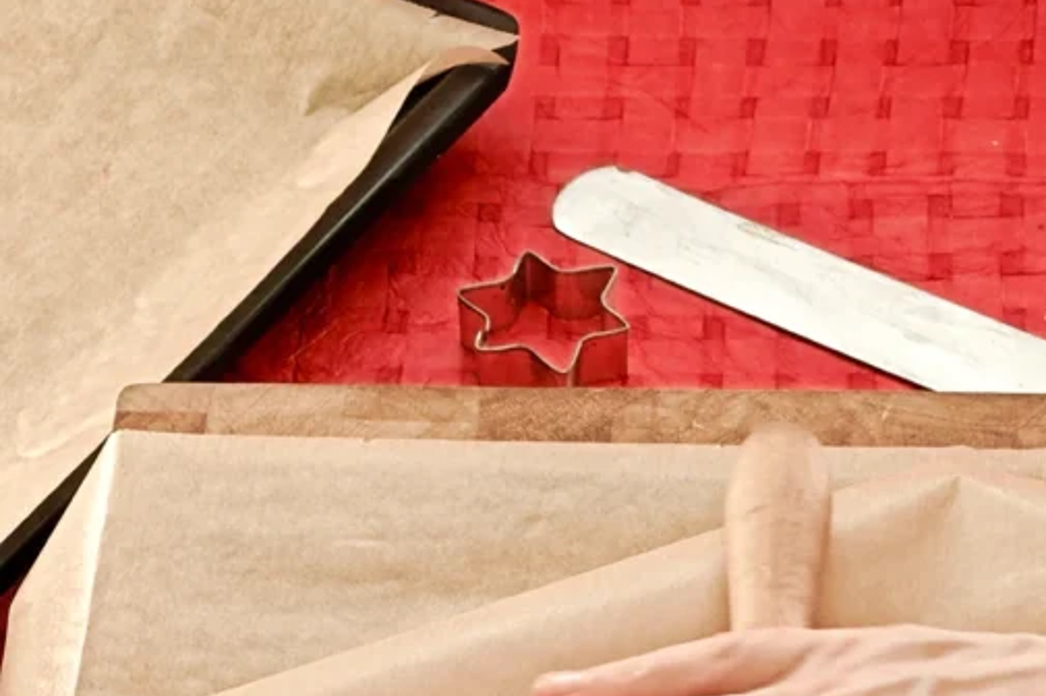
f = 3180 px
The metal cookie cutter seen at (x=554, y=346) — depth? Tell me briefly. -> That's 78 centimetres.
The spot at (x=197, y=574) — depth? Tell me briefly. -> That's 65 centimetres.
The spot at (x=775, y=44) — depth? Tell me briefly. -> That's 87 centimetres.
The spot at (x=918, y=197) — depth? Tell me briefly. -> That's 83 centimetres.
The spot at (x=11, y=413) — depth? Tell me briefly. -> That's 74 centimetres.
